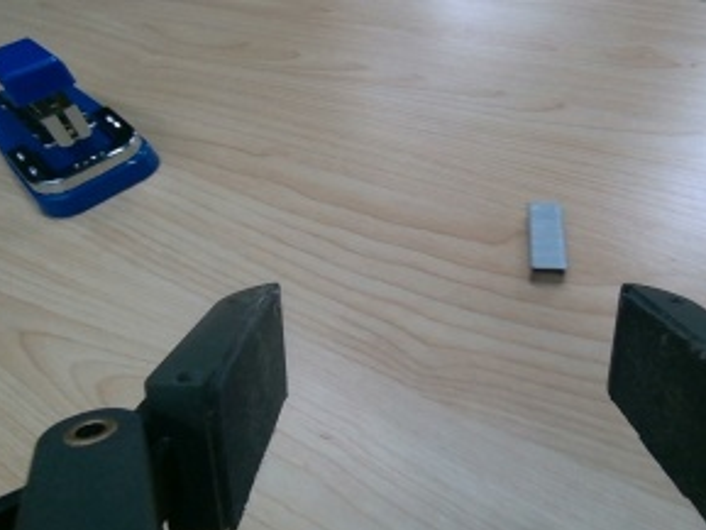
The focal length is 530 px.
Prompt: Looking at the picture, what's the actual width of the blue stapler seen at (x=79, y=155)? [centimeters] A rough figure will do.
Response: 5 cm

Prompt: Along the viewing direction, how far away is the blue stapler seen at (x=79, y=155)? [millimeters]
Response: 245 mm

